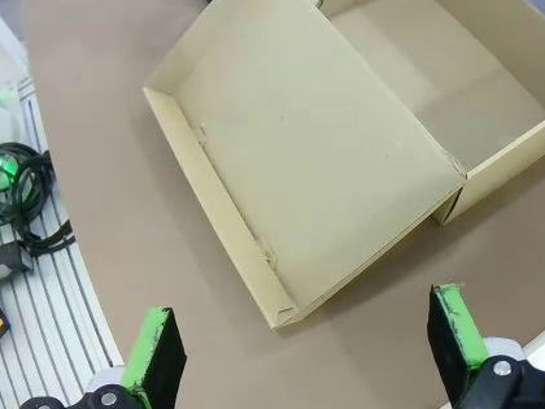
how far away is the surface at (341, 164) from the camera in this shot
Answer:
I'd say 17.1 inches.
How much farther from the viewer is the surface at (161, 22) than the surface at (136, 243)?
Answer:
The surface at (161, 22) sits 5.2 inches further back.
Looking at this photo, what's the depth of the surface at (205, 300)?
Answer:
Around 19.0 inches.
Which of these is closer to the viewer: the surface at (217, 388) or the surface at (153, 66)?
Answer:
The surface at (217, 388) is in front.
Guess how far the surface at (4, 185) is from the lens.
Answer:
Estimated at 27.9 inches.
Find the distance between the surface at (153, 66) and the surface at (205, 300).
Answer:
I get 13.2 inches.
